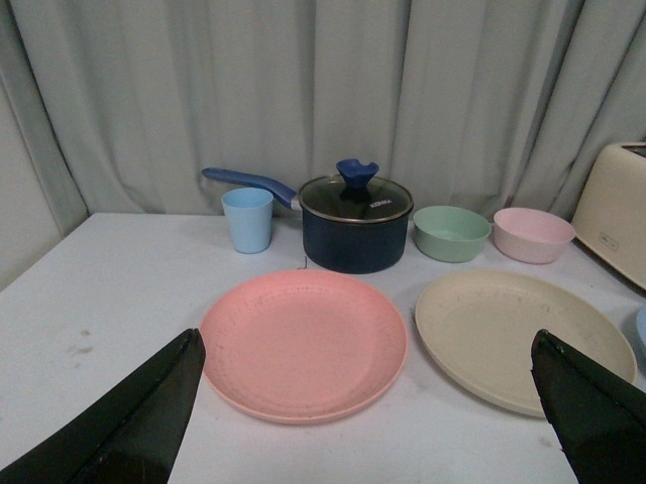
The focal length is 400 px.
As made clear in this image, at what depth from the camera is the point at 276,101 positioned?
0.598 m

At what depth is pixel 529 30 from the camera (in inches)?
21.45

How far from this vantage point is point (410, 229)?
2.269 feet

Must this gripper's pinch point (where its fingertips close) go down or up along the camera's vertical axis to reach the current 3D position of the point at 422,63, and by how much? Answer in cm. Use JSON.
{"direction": "up", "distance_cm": 27.6}

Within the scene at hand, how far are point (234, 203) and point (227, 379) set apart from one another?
0.305 meters

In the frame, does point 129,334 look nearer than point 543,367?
No

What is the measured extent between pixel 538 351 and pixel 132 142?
67.8cm

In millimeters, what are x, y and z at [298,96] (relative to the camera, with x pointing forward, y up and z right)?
(595, 225, -37)

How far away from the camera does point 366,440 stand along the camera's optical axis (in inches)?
14.15

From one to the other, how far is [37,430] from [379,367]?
325mm

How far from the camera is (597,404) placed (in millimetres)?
79

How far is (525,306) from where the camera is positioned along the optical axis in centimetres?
51.2

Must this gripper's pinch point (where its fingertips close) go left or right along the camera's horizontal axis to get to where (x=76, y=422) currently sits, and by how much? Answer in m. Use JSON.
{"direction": "left", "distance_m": 0.051}

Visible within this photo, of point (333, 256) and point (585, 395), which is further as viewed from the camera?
point (333, 256)

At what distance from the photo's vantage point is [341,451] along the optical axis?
13.81 inches

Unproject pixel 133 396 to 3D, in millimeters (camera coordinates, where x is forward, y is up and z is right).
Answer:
(74, -28, -35)

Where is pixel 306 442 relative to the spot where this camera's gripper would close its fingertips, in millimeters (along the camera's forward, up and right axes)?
(256, -152, -24)

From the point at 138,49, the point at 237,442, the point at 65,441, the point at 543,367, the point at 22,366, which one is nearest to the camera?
the point at 65,441

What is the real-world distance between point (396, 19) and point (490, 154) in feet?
0.854

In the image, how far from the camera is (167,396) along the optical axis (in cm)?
8.1

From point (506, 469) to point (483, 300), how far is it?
0.739 feet

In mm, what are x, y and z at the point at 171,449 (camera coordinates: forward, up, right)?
(85, -43, -32)

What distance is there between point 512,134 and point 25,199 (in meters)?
0.735

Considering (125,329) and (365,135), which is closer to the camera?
(125,329)

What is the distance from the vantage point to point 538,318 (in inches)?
19.45

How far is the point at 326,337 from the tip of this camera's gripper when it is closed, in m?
0.371

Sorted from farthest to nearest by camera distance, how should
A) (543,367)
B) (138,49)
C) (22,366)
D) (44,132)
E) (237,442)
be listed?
1. (44,132)
2. (138,49)
3. (22,366)
4. (237,442)
5. (543,367)
